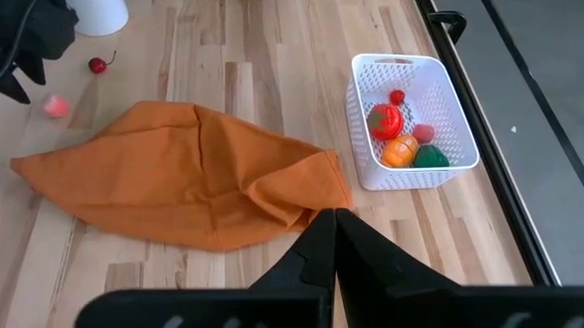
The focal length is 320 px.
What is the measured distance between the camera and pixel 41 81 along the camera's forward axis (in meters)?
0.342

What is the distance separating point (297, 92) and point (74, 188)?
1.095 ft

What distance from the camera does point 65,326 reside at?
1.133ft

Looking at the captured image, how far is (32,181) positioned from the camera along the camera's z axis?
38.2 centimetres

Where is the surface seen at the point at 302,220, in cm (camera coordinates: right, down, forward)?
(1.5, 7.4, 41.7)

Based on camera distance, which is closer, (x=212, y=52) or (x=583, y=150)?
(x=212, y=52)

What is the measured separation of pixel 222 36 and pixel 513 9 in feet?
8.387

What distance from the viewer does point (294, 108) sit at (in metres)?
0.513

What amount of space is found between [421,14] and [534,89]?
66.39 inches

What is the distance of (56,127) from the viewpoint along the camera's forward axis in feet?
1.481

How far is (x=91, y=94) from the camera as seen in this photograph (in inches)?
19.06

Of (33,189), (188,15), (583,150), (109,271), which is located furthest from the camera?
(583,150)

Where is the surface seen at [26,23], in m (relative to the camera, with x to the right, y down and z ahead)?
(-0.254, -0.134, 0.320)

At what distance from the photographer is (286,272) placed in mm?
64

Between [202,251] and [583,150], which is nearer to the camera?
[202,251]

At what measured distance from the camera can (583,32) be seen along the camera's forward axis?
220.8 cm

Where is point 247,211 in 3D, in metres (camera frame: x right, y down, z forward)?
(-0.055, 0.060, 0.404)

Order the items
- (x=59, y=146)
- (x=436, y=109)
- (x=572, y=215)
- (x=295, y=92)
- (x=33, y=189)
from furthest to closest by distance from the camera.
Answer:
(x=572, y=215) > (x=295, y=92) > (x=436, y=109) > (x=59, y=146) > (x=33, y=189)

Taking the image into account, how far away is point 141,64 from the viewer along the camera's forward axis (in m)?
0.521

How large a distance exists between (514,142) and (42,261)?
6.393ft

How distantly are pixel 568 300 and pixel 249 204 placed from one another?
38.2 centimetres

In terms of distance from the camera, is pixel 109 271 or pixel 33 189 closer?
pixel 109 271

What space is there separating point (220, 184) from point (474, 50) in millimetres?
2111
